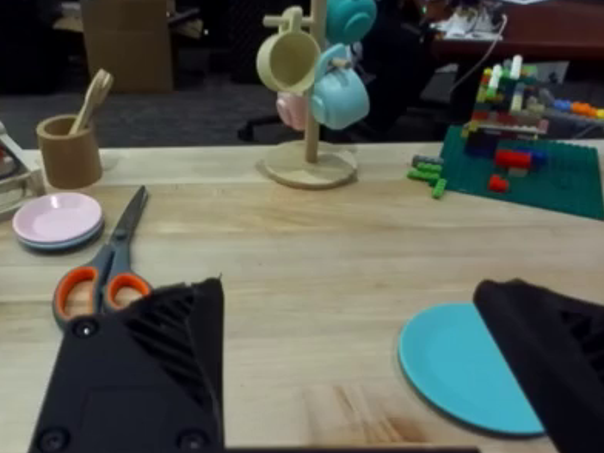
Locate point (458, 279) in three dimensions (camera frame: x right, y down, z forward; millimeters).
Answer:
(126, 44, 482)

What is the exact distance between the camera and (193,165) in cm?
62.0

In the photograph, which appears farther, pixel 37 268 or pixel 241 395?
pixel 37 268

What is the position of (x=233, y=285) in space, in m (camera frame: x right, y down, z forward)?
(-0.056, 0.048, 0.454)

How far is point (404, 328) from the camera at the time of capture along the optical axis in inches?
16.42

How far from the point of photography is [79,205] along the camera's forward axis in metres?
0.513

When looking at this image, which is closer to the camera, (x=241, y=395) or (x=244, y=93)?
(x=241, y=395)

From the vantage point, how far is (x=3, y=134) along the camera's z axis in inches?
22.50

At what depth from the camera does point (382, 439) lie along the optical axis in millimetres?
346

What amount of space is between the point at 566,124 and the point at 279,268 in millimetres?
343

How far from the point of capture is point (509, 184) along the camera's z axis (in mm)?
616

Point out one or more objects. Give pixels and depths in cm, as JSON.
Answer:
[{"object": "mug tree", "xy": [313, 134], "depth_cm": 59.7}]

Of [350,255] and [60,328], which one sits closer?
[60,328]

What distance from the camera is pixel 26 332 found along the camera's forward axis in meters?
0.392

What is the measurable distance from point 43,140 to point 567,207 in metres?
0.520

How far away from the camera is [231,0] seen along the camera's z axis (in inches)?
121.78

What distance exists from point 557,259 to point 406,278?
136 mm

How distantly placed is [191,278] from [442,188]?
0.281 metres
